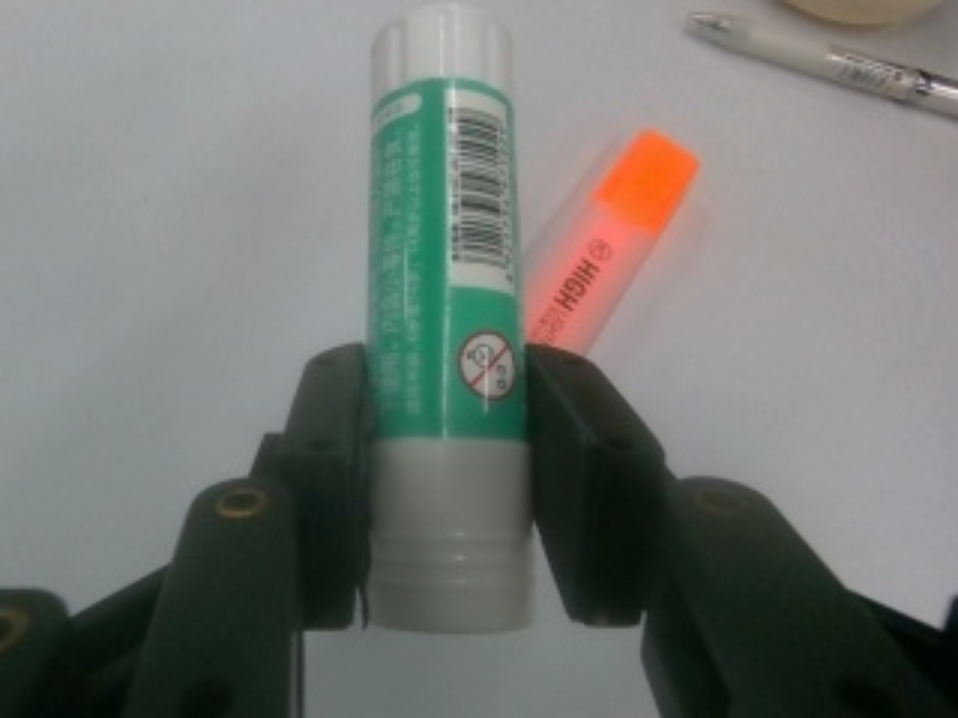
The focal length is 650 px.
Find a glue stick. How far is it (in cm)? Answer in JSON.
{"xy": [450, 516], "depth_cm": 8.9}
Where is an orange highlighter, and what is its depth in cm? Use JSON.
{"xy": [597, 240], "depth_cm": 19.5}
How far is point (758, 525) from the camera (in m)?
0.07
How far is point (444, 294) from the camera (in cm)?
9.2
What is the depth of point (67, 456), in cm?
16.7
